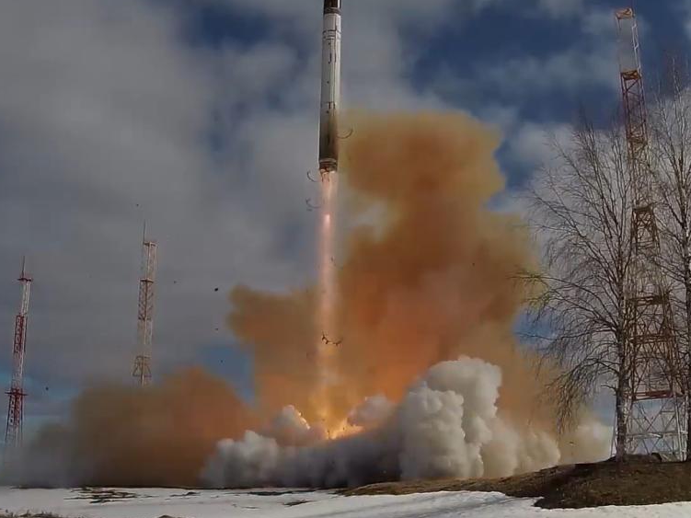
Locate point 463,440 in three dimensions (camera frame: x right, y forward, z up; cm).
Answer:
(806, 6088, -1239)

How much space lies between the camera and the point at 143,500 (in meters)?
55.1

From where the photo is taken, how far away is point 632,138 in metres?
44.5

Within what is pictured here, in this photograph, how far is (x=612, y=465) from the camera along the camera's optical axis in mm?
32805

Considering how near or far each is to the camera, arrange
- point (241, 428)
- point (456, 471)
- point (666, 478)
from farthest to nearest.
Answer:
point (241, 428) > point (456, 471) > point (666, 478)

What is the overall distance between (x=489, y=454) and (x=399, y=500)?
2616cm

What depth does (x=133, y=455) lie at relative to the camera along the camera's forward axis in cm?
7999

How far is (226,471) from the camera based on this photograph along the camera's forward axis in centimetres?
6872

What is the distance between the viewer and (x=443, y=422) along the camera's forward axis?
59483mm

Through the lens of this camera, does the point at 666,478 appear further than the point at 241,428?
No

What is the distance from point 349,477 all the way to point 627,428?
2952 cm

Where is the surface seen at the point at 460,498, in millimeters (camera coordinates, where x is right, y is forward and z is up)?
(4612, 35708, -9585)

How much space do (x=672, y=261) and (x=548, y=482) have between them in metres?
9.80

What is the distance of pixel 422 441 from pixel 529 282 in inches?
1047

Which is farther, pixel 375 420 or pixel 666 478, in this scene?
pixel 375 420

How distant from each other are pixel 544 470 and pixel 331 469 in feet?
79.4

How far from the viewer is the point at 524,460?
6628 centimetres

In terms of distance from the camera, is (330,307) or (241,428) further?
(241,428)

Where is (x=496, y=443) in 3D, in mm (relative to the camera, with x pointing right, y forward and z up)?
(10784, 63565, -13208)

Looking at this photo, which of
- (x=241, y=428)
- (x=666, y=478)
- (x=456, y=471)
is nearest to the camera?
(x=666, y=478)

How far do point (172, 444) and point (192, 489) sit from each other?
40.7 ft

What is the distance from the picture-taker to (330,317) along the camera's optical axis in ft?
213

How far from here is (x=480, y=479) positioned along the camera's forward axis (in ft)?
151
